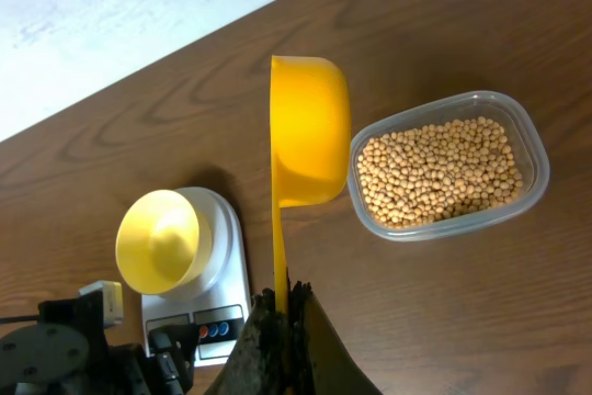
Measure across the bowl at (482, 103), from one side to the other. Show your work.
Real size ≈ 12.1 cm
Opposite edges: (424, 104), (467, 231)
Size in pixels = √((467 - 424)² + (231 - 104)²) = 134 px
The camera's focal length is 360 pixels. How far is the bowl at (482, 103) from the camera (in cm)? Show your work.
Distance = focal length · real size / size in pixels = 360 · 12.1 / 134 = 32.5 cm
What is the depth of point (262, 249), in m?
0.44
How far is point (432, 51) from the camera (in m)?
0.42
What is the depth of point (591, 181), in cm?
32.8
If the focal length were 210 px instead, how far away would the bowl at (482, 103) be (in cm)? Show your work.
Distance = focal length · real size / size in pixels = 210 · 12.1 / 134 = 19.0 cm
